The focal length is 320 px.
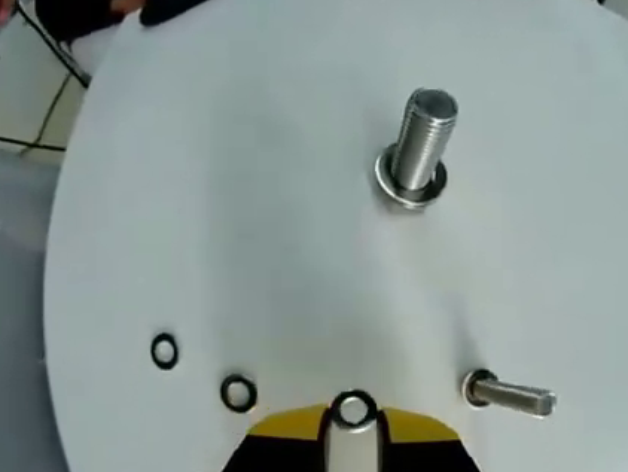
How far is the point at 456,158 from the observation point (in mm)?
164

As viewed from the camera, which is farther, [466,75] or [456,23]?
[456,23]

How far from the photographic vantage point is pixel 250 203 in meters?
0.165

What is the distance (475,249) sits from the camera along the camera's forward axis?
5.68 inches

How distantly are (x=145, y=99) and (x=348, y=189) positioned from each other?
7.29 inches

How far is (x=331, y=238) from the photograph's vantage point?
6.03 inches

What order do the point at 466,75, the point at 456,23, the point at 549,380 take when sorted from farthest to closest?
the point at 456,23
the point at 466,75
the point at 549,380

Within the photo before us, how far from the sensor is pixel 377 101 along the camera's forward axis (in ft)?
0.600

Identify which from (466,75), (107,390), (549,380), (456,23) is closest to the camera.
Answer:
(549,380)

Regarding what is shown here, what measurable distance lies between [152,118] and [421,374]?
238mm

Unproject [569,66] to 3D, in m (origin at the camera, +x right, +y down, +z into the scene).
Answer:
(0.237, -0.177, 0.197)

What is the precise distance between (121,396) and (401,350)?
15.2cm

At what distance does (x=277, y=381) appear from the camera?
0.132m

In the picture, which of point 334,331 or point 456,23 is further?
point 456,23

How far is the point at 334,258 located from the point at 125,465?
16.9 cm

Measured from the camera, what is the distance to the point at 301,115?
0.602 ft

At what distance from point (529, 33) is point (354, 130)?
243 millimetres

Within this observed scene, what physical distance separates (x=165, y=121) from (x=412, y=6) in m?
0.236

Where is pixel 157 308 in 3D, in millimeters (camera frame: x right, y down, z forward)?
(-84, 36, 150)

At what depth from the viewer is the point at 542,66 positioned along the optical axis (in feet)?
0.638

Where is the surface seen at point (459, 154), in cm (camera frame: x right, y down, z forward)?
(8.2, -4.9, 16.5)

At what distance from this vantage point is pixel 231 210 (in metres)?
0.165

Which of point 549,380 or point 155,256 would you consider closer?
point 549,380
